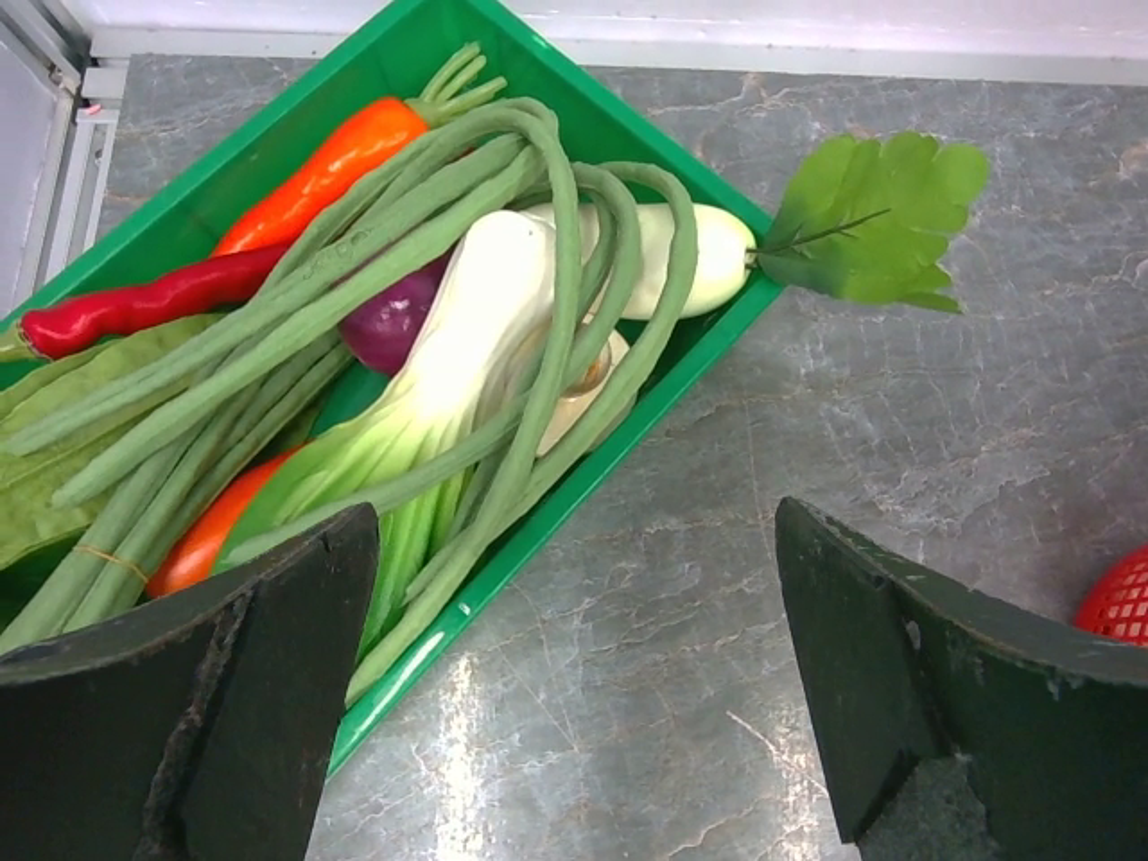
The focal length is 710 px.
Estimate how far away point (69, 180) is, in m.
0.42
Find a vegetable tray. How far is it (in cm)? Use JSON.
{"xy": [404, 43], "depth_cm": 36.5}
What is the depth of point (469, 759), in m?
0.33
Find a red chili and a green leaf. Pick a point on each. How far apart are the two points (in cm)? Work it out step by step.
Red chili: at (61, 330), depth ~ 29.7 cm
Green leaf: at (870, 216), depth ~ 28.2 cm
Gap across the image ~ 34.1 cm
Depth gap = 29.7 - 28.2 = 1.5 cm
Total distance = sqrt(gap across the image**2 + depth gap**2) = sqrt(34.1**2 + 1.5**2) = 34.1 cm
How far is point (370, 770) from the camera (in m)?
0.33
